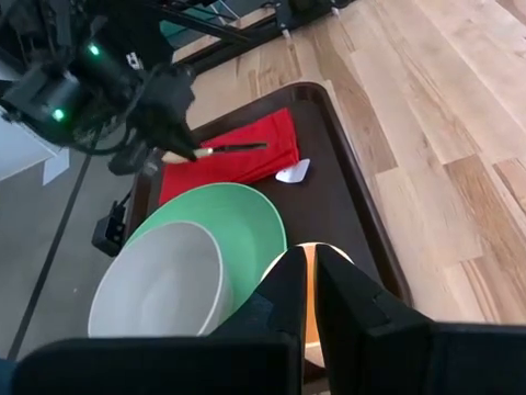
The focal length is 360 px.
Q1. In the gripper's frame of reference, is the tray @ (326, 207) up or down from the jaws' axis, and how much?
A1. Down 10.9 centimetres

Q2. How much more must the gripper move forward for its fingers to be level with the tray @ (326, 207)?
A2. 30.5 centimetres

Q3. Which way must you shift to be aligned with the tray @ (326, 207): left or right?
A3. Right

